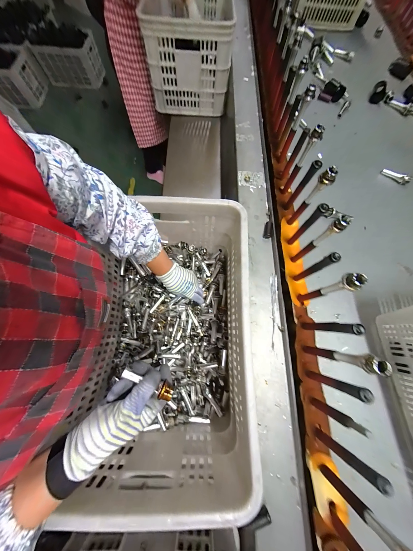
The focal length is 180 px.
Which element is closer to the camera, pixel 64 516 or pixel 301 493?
pixel 64 516

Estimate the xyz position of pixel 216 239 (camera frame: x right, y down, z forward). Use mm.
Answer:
(30, -108, 524)

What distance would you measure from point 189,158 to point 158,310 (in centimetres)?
103.6

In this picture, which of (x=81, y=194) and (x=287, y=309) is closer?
(x=81, y=194)

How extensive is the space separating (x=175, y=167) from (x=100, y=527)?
1.463 m

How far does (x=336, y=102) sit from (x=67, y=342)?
112.0 cm

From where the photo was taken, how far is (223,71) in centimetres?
77.5

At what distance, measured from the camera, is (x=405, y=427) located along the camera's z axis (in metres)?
0.375

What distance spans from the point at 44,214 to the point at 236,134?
0.652 m

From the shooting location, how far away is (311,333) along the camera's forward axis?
0.387 meters

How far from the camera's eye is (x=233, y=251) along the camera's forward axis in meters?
0.453

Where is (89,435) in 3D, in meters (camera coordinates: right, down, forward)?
(-0.147, 0.202, 0.222)

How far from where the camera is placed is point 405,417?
37.5 cm

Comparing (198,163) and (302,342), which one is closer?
(302,342)

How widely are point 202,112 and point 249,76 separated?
0.832 ft

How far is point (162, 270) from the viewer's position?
44.9 cm

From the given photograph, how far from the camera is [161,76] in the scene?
0.794 metres

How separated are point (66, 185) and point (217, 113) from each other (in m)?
1.001

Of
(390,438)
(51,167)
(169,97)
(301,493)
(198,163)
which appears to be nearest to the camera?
(51,167)

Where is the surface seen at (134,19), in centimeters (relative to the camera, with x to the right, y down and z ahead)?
(-31.2, -110.5, 76.1)

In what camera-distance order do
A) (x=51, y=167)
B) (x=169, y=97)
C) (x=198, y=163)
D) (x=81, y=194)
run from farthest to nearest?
1. (x=198, y=163)
2. (x=169, y=97)
3. (x=81, y=194)
4. (x=51, y=167)

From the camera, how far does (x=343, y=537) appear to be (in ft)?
0.913

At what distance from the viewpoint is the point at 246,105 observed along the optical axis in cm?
87.1
